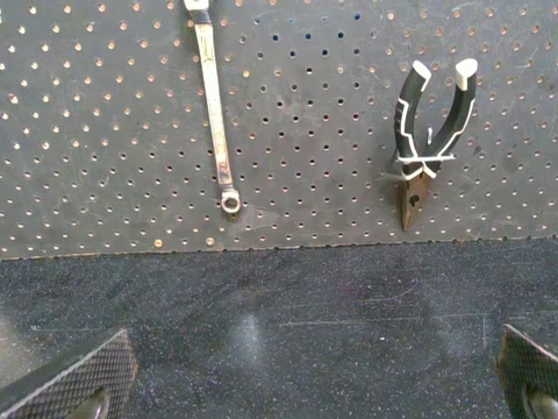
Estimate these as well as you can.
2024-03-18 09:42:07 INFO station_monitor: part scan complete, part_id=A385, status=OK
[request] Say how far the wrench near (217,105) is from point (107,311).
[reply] My estimate is 0.20 metres.
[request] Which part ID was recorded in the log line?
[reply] The recorded part ID was A385.
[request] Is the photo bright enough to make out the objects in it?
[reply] Yes, the scene is lit well enough to see the objects clearly.
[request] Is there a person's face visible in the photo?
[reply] No, there isn't.
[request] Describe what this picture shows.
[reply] A wrench and a pair of pliers with black and white handles hang on a dark perforated board above a dark speckled surface, with textured gripper fingers at the lower corners.
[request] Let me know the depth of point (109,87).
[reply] I'd say 0.32 metres.
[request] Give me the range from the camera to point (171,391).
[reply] Roughly 0.26 metres.
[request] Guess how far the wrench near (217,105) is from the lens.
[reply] Roughly 0.32 metres.
